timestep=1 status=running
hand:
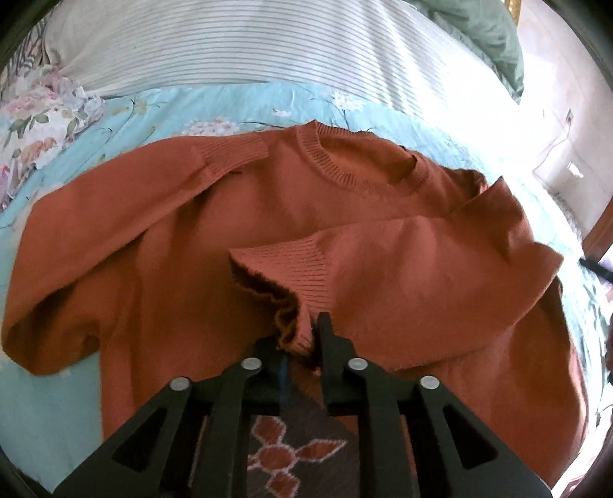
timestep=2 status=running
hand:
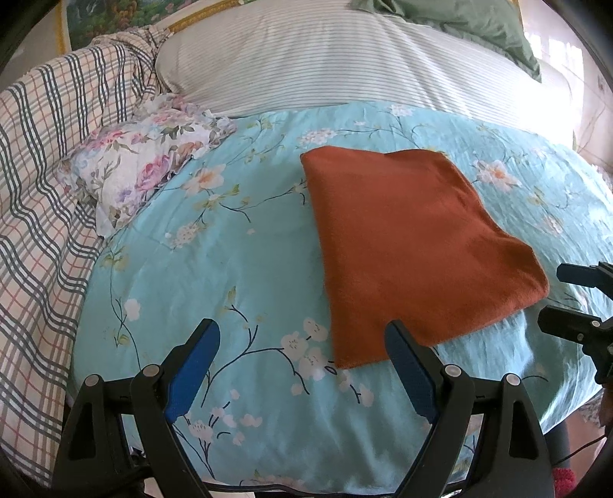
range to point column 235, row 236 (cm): 29.5
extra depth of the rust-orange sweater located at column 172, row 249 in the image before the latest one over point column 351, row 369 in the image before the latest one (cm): 7.8
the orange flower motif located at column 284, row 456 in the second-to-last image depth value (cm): 8.9
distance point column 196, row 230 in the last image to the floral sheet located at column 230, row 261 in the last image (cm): 9.3
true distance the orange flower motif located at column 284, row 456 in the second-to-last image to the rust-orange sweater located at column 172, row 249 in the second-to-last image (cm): 14.8
